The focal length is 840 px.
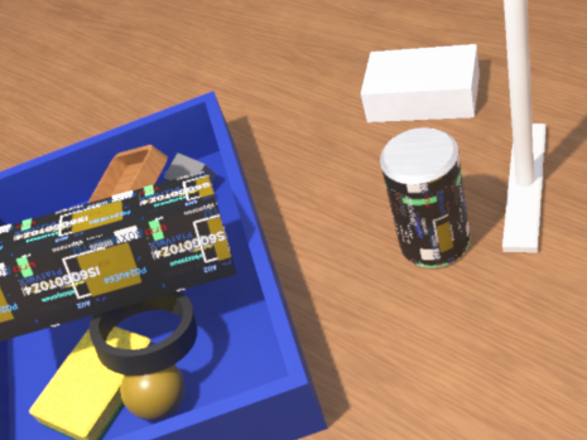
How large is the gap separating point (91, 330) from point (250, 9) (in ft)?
1.921

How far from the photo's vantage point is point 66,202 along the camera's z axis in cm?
96.0

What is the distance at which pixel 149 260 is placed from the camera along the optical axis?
0.717 meters

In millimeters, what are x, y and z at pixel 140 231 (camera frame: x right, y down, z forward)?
(-129, 10, 704)

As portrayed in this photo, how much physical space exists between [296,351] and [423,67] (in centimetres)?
38.9

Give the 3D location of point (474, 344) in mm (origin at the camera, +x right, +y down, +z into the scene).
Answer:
(154, 107, 719)

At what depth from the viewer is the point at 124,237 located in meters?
0.703

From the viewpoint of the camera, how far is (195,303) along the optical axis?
0.822 meters

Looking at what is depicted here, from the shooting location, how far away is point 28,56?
1.217m

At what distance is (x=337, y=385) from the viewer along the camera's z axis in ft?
2.376

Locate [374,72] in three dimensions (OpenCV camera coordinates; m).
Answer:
(0.088, -0.161, 0.928)

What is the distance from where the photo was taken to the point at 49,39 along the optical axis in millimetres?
1232

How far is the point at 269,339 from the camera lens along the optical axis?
0.770m

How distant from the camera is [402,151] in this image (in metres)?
0.720
